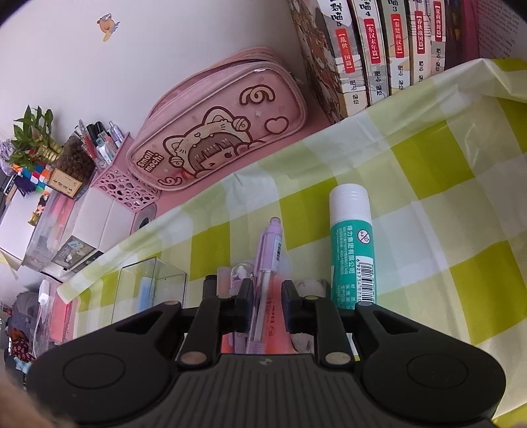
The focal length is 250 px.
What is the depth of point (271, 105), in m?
0.23
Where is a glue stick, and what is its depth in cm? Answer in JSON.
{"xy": [351, 244], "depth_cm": 14.4}
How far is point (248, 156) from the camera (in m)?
0.28
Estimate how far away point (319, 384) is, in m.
0.05
